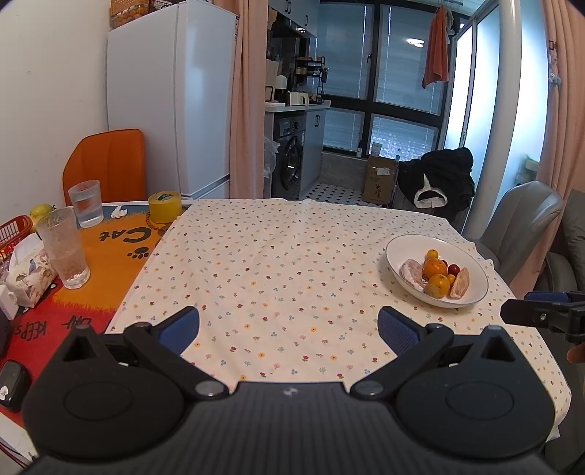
What depth does the camera see point (138, 167) at (inches)?

37.0 inches

depth of the fridge
Give it in inches.

34.8 inches

Find a white bowl. Give the pixel, then the depth in inches.

(400, 245), 19.3 inches

How far is point (261, 110) from me, looking through this camera (inches)?

51.2 inches

Find the yellow tape roll. Give the pixel, then the depth in inches.

(165, 206), 21.8 inches

